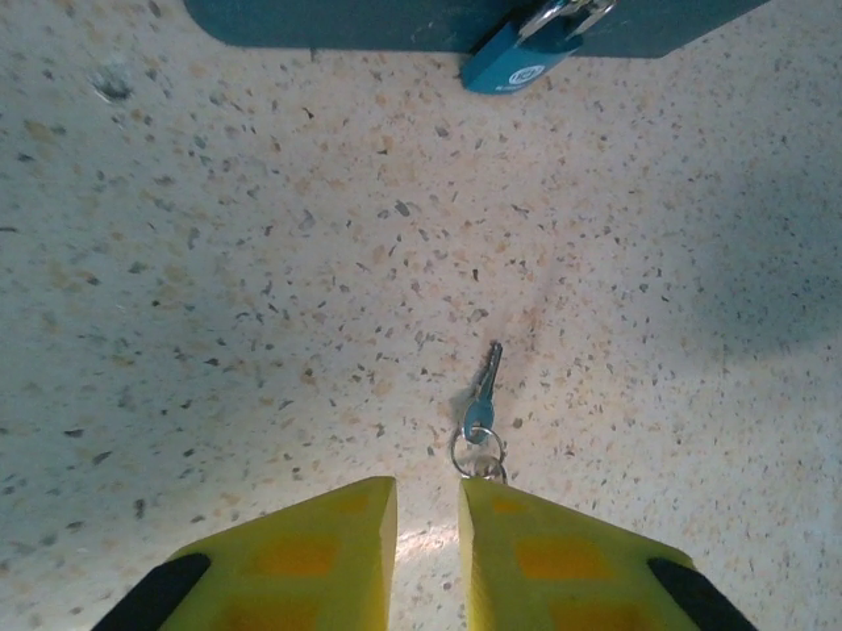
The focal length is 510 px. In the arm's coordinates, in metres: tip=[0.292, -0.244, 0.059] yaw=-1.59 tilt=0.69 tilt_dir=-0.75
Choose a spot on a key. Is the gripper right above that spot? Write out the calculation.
Key: pixel (480, 410)
Going straight down, the gripper lands at: (342, 448)
Error right in the image ~ 0.043 m
Error up in the image ~ 0.007 m
Image right, in the arm's axes = (cos(yaw), sin(yaw)) = (cos(-1.59), sin(-1.59)) = (-0.019, -1.000)
Image up, in the arm's axes = (-sin(yaw), cos(yaw)) = (1.000, -0.019)
Move = error right * image right + error up * image up = 0.043 * (-0.019, -1.000) + 0.007 * (1.000, -0.019) = (0.006, -0.043) m
New position = tip + move = (0.292, -0.244) + (0.006, -0.043) = (0.298, -0.287) m
Distance to move = sqrt(0.006**2 + (-0.043)**2) = 0.043 m
Lined up (within 0.02 m)? 0.043 >= 0.02, so no
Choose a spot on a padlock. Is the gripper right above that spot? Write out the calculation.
Padlock: pixel (528, 46)
Going straight down, the gripper lands at: (342, 448)
Error right in the image ~ 0.039 m
Error up in the image ~ 0.104 m
Image right, in the arm's axes = (cos(yaw), sin(yaw)) = (cos(-1.59), sin(-1.59)) = (-0.019, -1.000)
Image up, in the arm's axes = (-sin(yaw), cos(yaw)) = (1.000, -0.019)
Move = error right * image right + error up * image up = 0.039 * (-0.019, -1.000) + 0.104 * (1.000, -0.019) = (0.103, -0.041) m
New position = tip + move = (0.292, -0.244) + (0.103, -0.041) = (0.395, -0.285) m
Distance to move = sqrt(0.103**2 + (-0.041)**2) = 0.111 m
Lined up (within 0.02 m)? 0.111 >= 0.02, so no
